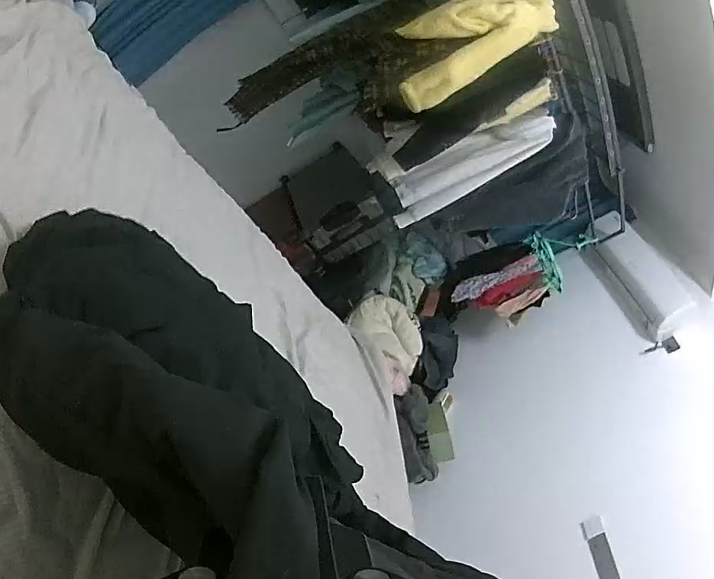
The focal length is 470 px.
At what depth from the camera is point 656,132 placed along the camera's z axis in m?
2.012

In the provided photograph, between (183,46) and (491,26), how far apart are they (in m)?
1.457

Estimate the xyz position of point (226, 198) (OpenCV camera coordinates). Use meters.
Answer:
(-0.309, -0.227, 1.106)

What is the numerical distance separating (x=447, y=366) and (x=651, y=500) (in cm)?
129.7

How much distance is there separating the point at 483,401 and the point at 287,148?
176.0cm

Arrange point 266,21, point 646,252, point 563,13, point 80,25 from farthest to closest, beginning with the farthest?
point 646,252 > point 266,21 > point 563,13 > point 80,25

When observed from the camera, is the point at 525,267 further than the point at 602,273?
No

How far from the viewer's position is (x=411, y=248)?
2596 mm

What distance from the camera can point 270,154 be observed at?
2624 mm

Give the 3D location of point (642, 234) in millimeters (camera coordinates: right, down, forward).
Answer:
(1732, -394, 2471)

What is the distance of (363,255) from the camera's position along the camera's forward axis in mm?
2450

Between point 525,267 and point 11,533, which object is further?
point 525,267

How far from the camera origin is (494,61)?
4.635 feet

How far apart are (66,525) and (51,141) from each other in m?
0.524

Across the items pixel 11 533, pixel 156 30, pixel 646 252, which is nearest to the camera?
pixel 11 533

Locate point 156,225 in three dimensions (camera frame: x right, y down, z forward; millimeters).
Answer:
(-328, -115, 732)

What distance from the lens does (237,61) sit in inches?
86.64

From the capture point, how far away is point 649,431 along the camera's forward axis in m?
1.902

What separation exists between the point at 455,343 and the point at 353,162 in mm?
1102

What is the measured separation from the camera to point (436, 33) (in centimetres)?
136.1

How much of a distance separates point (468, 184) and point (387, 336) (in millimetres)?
914

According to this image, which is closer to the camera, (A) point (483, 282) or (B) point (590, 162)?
(A) point (483, 282)

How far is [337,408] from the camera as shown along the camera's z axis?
108.5cm
